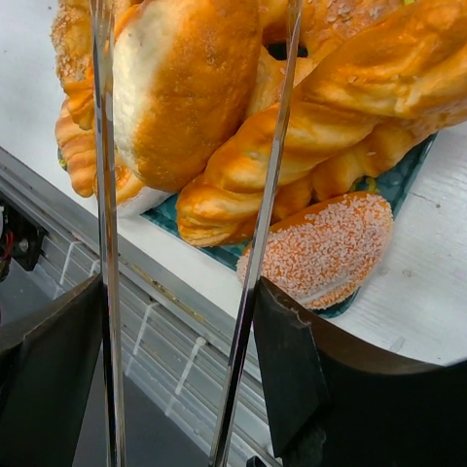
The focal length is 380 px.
Which vertical direction in the frame gets the croissant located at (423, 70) over to the sesame bun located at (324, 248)? -> down
Tell me: right or left, which direction moves the gripper toward the croissant? -> right
Someone wants to drag the croissant to the sesame bun. Do they drag it right or left in the picture? -> left
The croissant doesn't move, so does the sesame bun have to travel farther from the camera or closer to the camera to get to it? -> closer
